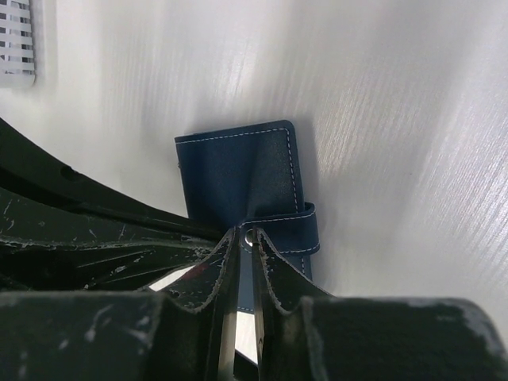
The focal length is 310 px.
Input: remaining end effector advance to the navy-blue stitched folding card holder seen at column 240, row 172 (m)?
Output: I'd say 0.031 m.
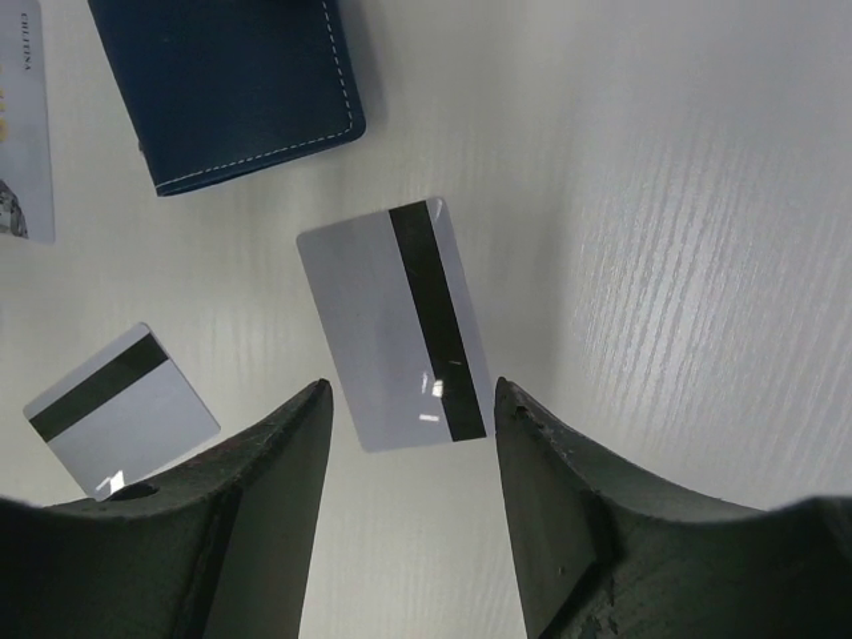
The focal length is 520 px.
Input: remaining end effector advance to the card holder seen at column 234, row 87 (m)?
Output: I'd say 0.072 m.
